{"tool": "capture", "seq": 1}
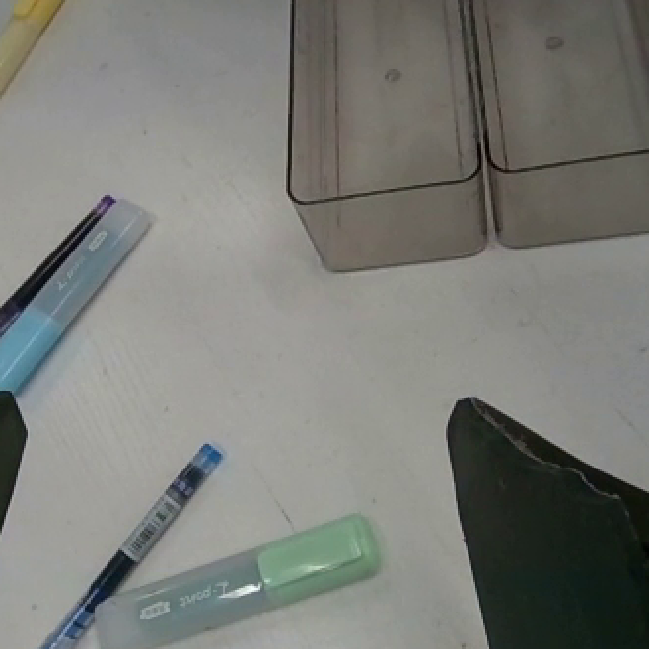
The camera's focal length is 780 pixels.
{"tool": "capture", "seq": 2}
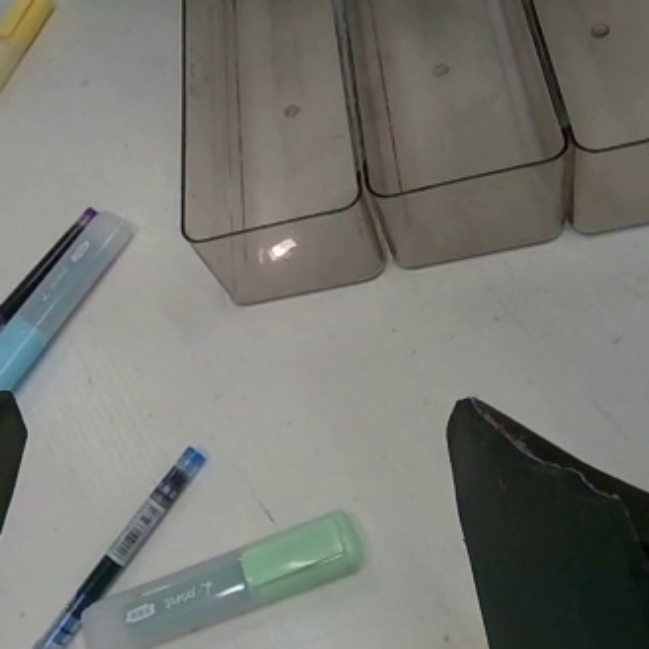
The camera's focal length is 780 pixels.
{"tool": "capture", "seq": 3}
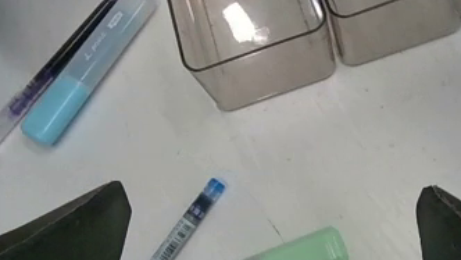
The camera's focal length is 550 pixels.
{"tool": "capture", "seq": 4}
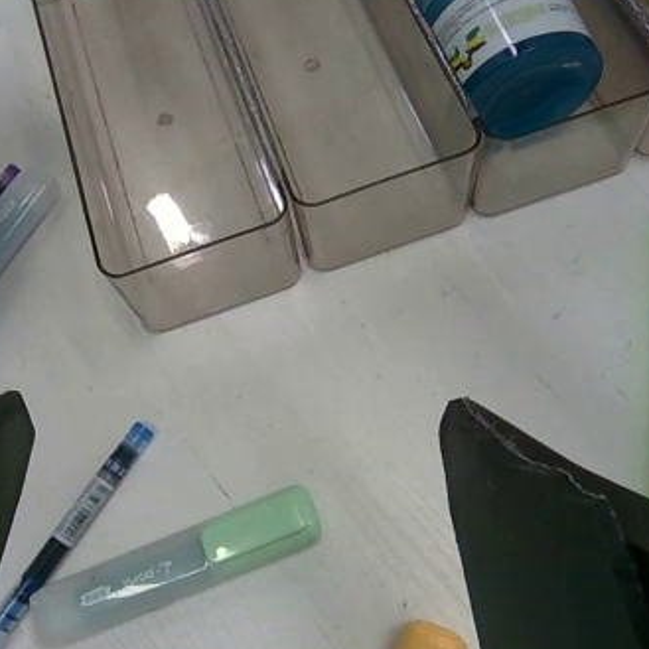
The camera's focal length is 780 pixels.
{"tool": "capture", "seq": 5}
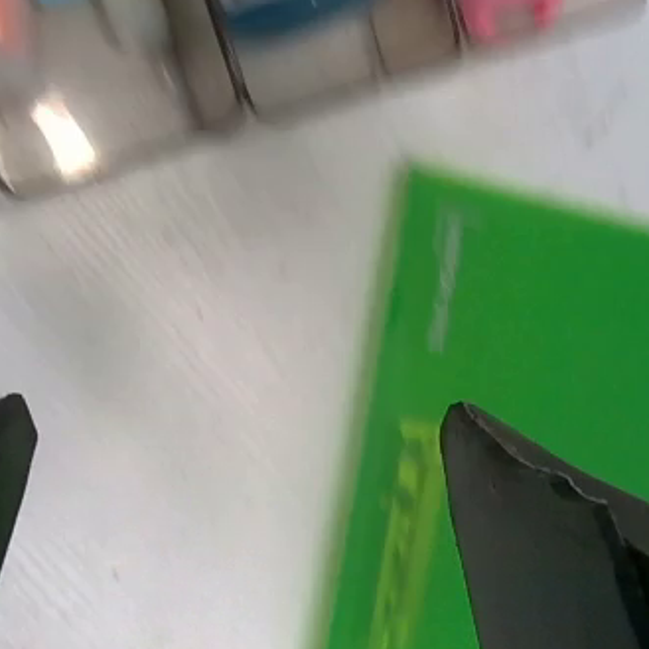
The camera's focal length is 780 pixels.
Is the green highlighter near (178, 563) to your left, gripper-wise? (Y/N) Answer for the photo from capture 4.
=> Y
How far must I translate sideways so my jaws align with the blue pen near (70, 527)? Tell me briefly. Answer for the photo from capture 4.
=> 7.5 centimeters left, approximately.
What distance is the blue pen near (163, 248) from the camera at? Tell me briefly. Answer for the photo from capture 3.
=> Somewhere near 30.5 centimeters.
